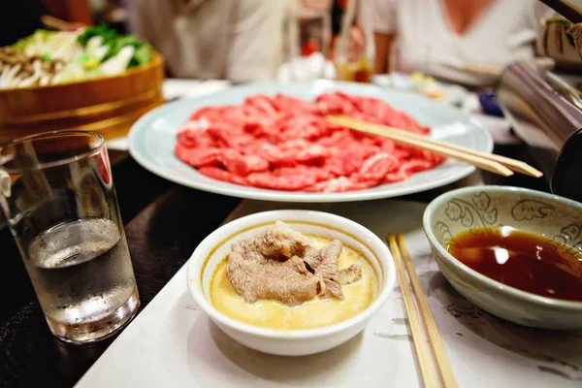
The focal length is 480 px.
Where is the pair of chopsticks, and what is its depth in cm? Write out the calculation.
Location: (441, 146)
Edges: (327, 117), (542, 174)
Apparent span = sqrt((542 - 327)^2 + (174 - 117)^2) = 222 px
True span: about 19.5 cm
Distance = focal length * true span / apparent span = 480 * 19.5 / 222 = 42.2 cm
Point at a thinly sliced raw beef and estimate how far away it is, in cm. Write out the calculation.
Location: (301, 145)
Edges: (178, 139), (442, 158)
Apparent span = sqrt((442 - 178)^2 + (158 - 139)^2) = 265 px
True span: about 26.8 cm
Distance = focal length * true span / apparent span = 480 * 26.8 / 265 = 48.5 cm
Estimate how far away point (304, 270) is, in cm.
31.2
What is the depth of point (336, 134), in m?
0.528
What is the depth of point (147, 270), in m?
0.362
